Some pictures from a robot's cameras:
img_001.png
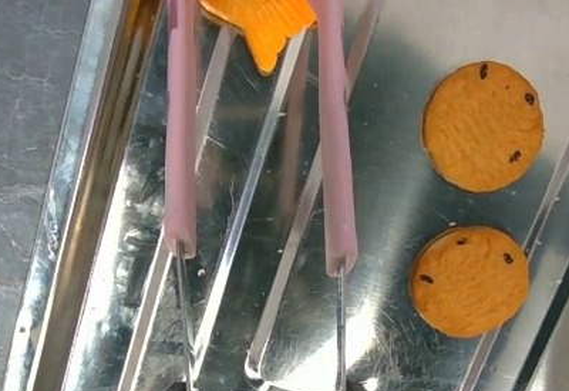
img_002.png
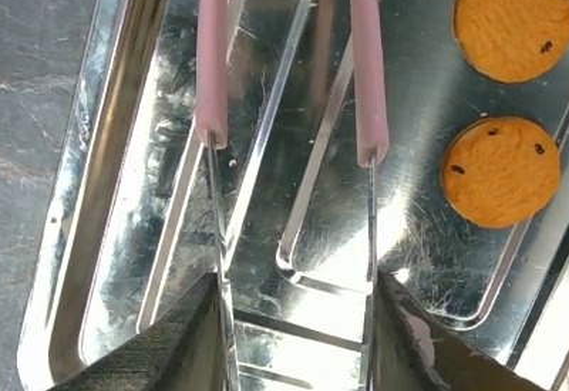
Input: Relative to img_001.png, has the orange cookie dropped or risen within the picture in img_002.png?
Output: risen
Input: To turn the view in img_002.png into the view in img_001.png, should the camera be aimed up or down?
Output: up
